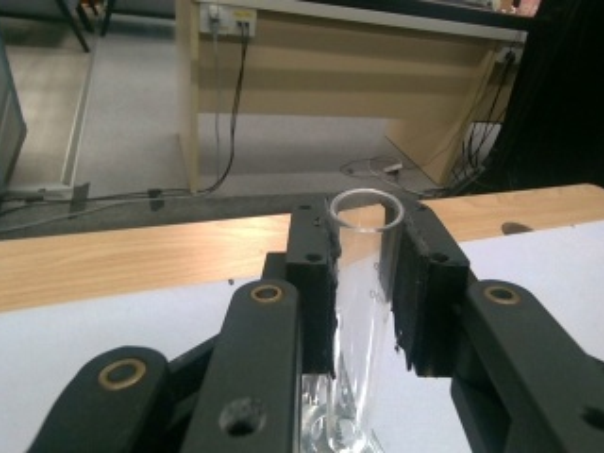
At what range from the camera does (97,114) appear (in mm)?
2071

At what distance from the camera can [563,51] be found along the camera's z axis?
1.206 metres

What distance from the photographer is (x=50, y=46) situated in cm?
283.2

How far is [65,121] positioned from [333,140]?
4.264ft

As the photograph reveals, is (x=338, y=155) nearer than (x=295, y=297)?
No

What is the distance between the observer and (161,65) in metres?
2.841

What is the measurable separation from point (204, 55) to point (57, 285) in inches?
46.41

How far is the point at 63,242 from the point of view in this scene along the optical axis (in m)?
0.355

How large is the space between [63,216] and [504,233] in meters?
1.392

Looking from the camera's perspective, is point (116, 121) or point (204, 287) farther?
point (116, 121)

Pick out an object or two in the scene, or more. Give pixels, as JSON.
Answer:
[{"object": "clear uncapped tube", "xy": [369, 274]}]

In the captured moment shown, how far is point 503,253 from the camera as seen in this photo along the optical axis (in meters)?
0.397

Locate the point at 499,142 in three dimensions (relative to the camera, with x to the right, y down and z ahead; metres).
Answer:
(0.709, -0.302, 1.443)

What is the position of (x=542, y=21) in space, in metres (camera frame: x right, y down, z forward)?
(0.749, -0.638, 1.237)

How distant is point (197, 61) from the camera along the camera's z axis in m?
1.332

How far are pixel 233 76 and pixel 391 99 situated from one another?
644 millimetres

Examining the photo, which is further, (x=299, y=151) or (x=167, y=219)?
(x=299, y=151)

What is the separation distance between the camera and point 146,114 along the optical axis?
2152 mm
